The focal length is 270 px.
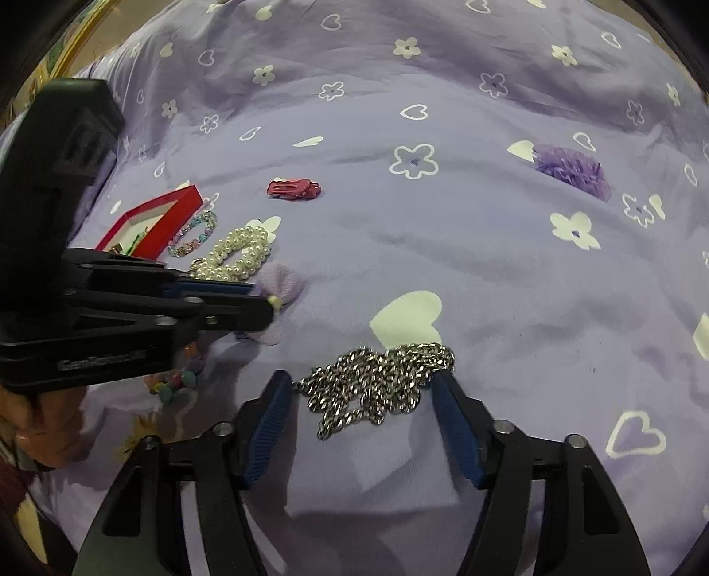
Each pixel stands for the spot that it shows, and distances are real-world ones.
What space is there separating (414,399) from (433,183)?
162 mm

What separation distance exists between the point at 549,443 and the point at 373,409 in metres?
0.074

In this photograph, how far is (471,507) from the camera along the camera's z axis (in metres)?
0.077

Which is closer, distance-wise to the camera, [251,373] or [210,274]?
[251,373]

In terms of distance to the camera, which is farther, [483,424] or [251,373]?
[251,373]

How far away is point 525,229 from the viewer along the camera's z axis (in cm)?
15.5

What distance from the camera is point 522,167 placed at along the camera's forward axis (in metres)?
0.178

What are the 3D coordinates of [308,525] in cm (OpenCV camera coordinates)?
(-2.1, 9.1, 8.3)

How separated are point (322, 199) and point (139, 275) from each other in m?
0.151

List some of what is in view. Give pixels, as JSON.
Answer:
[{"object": "silver chain", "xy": [381, 380]}]

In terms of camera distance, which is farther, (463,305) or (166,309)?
(463,305)

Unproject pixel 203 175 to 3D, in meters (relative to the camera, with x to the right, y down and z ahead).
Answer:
(-0.236, -0.193, 0.329)

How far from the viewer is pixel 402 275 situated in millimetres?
152

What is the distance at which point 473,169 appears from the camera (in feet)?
0.633

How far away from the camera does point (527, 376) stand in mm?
105

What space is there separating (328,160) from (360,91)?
0.633 feet

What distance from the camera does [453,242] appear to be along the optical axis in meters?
0.158

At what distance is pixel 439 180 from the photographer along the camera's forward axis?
19.5cm
